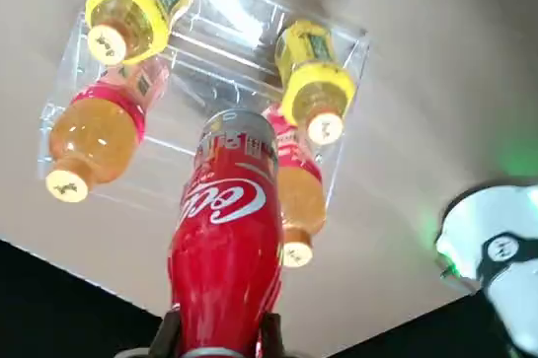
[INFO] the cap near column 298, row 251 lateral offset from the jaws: Right: 5 centimetres
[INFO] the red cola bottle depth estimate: 14 centimetres
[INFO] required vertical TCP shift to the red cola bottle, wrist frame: Up: 4 centimetres
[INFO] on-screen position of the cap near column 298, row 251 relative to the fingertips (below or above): Above
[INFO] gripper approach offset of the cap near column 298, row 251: 15 centimetres
